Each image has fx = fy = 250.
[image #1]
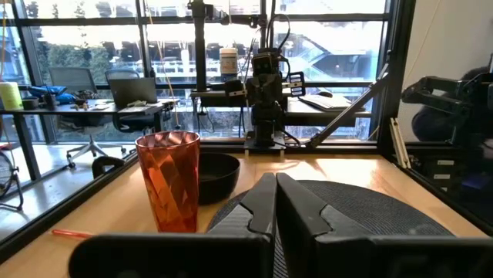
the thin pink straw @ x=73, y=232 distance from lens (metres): 0.40
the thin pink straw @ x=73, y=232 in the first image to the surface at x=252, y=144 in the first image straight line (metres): 0.51
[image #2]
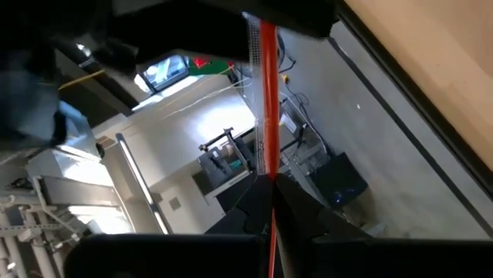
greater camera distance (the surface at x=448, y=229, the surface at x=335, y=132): surface at x=335, y=132
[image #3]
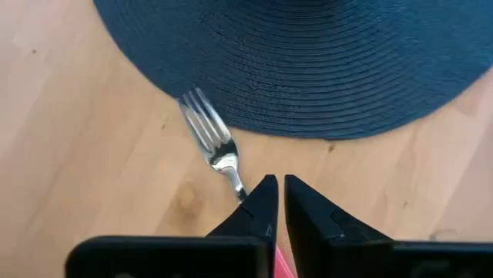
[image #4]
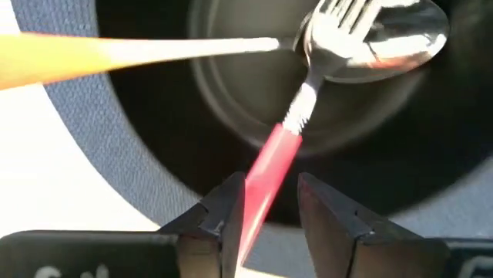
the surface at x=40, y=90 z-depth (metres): 0.19
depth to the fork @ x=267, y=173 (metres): 0.10
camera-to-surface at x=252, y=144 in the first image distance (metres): 0.80
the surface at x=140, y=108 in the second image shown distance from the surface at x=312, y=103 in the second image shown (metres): 3.15
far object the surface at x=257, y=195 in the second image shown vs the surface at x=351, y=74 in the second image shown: surface at x=351, y=74 in the second image shown
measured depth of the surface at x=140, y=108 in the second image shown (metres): 4.48
